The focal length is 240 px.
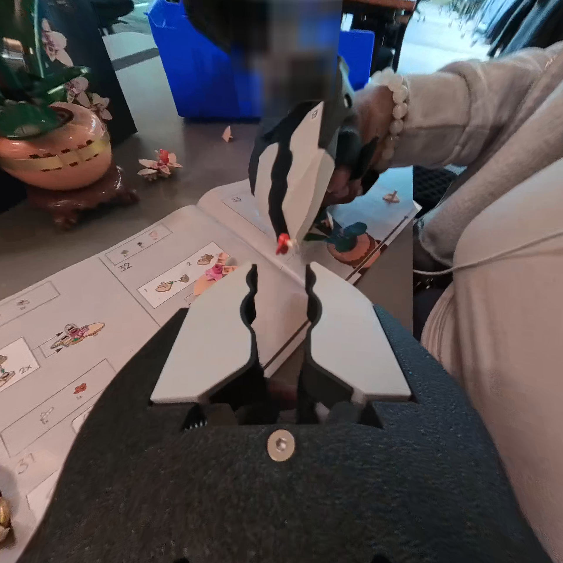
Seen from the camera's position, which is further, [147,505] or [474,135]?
[474,135]

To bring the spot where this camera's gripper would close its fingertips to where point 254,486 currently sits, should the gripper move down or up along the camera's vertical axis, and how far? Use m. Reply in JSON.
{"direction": "down", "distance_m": 0.047}

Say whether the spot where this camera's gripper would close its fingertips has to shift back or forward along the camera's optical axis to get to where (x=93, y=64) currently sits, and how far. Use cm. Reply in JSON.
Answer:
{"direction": "forward", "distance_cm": 10.5}

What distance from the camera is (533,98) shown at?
8.24 inches

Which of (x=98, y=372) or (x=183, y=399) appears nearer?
(x=183, y=399)

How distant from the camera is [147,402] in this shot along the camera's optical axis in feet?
0.20

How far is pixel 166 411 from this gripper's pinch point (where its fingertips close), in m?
0.10

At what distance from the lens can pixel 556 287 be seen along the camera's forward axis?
0.382ft

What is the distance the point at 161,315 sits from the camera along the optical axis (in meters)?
0.17

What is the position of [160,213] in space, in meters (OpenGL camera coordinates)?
(-0.123, 0.069, -0.239)

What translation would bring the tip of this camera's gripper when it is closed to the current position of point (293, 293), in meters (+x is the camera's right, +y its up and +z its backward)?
(0.009, -0.019, -0.051)

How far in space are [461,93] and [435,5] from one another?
21.355 ft

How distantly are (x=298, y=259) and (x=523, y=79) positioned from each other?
0.832 ft

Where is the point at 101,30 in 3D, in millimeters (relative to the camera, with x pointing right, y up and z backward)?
(-1537, 2146, -2019)

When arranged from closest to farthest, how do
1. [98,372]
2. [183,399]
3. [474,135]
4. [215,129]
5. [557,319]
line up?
1. [183,399]
2. [557,319]
3. [98,372]
4. [474,135]
5. [215,129]

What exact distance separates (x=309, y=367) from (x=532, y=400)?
111 mm

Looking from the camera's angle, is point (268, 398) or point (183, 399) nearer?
point (183, 399)

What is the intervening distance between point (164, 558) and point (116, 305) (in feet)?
0.58

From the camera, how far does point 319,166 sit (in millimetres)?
138

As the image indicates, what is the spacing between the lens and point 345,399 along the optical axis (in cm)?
6.5

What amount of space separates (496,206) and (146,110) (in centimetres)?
47.0

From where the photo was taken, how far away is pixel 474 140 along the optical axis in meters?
0.23

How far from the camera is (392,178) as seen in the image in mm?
320

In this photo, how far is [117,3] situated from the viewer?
190.2 centimetres

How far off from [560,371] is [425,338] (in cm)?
10.8

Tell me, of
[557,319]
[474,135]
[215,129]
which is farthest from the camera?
[215,129]

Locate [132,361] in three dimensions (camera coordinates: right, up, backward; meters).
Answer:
(-0.046, -0.025, -0.073)
